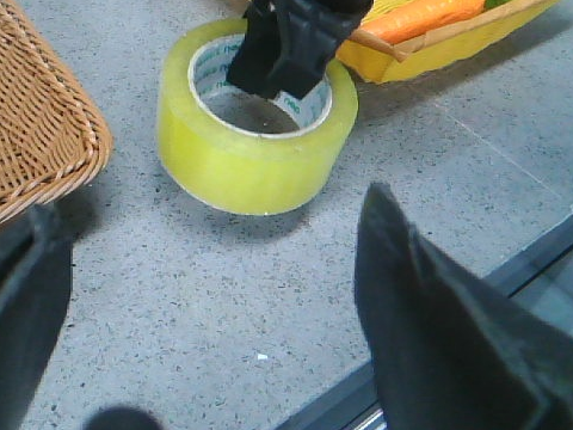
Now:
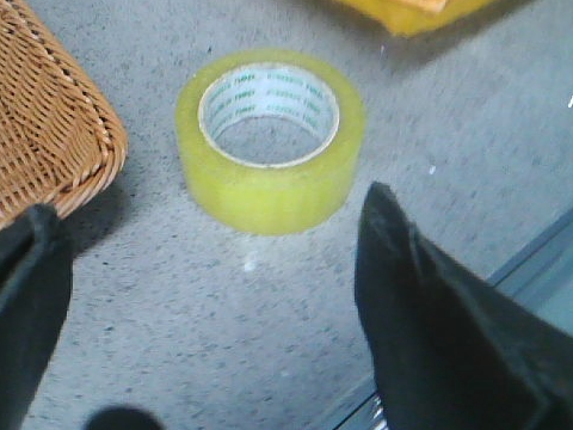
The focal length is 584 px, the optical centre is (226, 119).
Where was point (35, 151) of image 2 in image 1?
[17, 155]
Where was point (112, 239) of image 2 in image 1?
[83, 243]
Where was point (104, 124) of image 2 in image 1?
[91, 127]
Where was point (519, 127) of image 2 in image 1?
[475, 175]
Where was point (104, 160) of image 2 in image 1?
[88, 158]
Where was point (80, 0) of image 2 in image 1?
[74, 27]
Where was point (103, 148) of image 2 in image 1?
[88, 147]
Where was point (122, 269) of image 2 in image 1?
[90, 271]
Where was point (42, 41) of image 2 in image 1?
[39, 50]
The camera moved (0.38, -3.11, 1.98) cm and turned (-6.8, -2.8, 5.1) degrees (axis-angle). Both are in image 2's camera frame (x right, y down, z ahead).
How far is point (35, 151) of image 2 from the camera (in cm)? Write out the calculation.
Match in image 1: (17, 155)
Lens distortion: small
Without the rotation = (17, 155) rotated by (6.8, 2.8, -5.1) degrees = (50, 103)
Parallax in y = 103 - 151 = -48 px
Pixels from centre = 103 - 119 = -16 px
Depth = (focal length × move down - pixels from centre × move ahead) / parallax = (584 × (-3.11) - (-16) × 1.98) / (-48) = (-1816.24 - (-31.68)) / (-48) = -1784.56 / (-48) = 37.2 cm
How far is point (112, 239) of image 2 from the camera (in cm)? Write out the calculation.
Match in image 1: (83, 243)
Lens distortion: small
Without the rotation = (83, 243) rotated by (6.8, 2.8, -5.1) degrees = (123, 182)
Parallax in y = 182 - 239 = -57 px
Pixels from centre = 182 - 119 = 63 px
Depth = (focal length × move down - pixels from centre × move ahead) / parallax = (584 × (-3.11) - 63 × 1.98) / (-57) = (-1816.24 - 124.74) / (-57) = -1940.98 / (-57) = 34.1 cm
